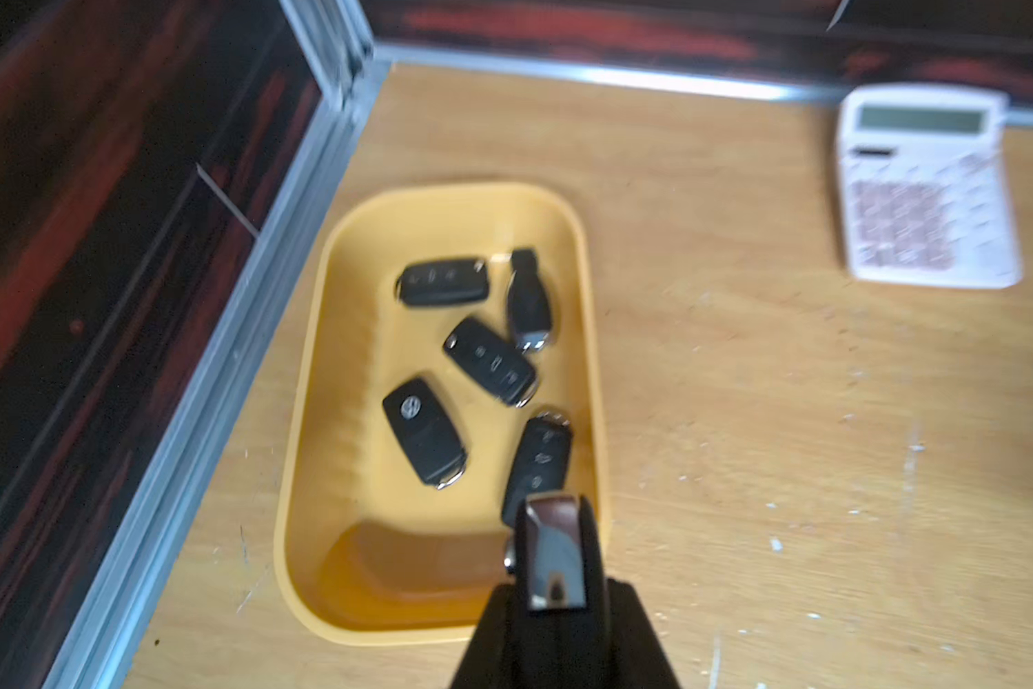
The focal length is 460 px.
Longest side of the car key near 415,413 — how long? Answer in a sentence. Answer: The physical length of the car key near 415,413 comes to roughly 67 mm.
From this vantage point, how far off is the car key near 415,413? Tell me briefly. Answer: The depth at the car key near 415,413 is 294 mm.
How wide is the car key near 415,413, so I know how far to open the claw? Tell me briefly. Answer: Edge to edge, the car key near 415,413 spans 34 mm.
